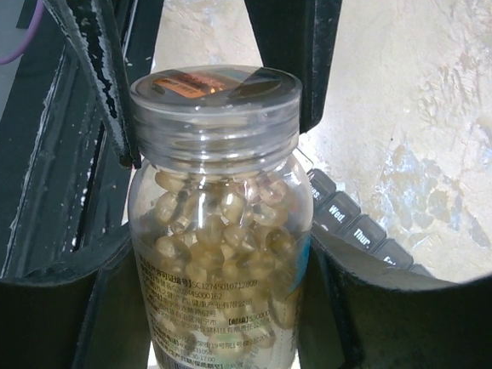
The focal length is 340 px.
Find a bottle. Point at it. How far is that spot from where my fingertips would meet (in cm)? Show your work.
Where the fingertips would meet: at (223, 210), depth ≈ 14.9 cm
Bottle: at (220, 209), depth ≈ 7.6 cm
Ahead = object depth − fingertip depth = 7.6 − 14.9 = -7.3 cm
Right of the fingertips ≈ 0.0 cm
Down from the fingertips ≈ -0.9 cm
Straight-line distance = √(ahead² + right² + down²) = √((-7.3)² + 0.0² + (-0.9)²) = 7.4 cm
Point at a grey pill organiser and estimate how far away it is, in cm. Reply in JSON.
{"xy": [337, 213], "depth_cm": 28.8}
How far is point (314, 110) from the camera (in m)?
0.09
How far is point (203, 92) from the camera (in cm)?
7.5
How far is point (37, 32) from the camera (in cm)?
38.3
